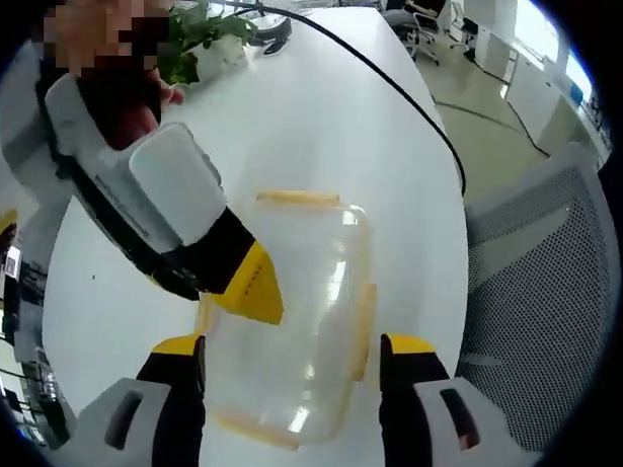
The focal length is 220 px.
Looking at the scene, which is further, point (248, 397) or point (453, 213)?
point (453, 213)

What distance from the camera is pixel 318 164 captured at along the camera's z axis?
255 mm

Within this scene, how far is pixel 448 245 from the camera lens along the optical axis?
193 mm

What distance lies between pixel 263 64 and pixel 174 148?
578mm

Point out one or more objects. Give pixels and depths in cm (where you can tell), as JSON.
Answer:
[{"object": "clear rectangular plastic food container", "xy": [292, 316]}, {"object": "black cable", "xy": [388, 78]}, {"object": "grey mesh office chair", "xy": [535, 306]}, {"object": "potted plant", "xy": [201, 32]}, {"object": "long white table", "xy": [317, 124], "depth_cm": 28.6}]

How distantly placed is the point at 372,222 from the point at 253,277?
0.546 ft

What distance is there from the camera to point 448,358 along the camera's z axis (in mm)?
150

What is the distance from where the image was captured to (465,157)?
1101 mm

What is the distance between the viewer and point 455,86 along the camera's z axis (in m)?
1.416

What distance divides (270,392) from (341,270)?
141 millimetres

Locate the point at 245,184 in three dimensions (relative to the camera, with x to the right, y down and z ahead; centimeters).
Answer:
(-8.4, -6.2, 26.1)

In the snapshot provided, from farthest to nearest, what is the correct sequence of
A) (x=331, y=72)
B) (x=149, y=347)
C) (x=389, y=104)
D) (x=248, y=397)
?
(x=331, y=72)
(x=389, y=104)
(x=149, y=347)
(x=248, y=397)

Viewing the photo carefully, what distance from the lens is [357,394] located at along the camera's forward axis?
0.502 ft

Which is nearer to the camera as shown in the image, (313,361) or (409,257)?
(313,361)

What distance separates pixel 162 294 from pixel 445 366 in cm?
33.5

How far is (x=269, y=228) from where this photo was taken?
0.231 metres

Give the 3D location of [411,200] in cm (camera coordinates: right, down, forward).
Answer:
(11.2, -3.7, 21.9)

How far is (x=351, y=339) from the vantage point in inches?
6.91
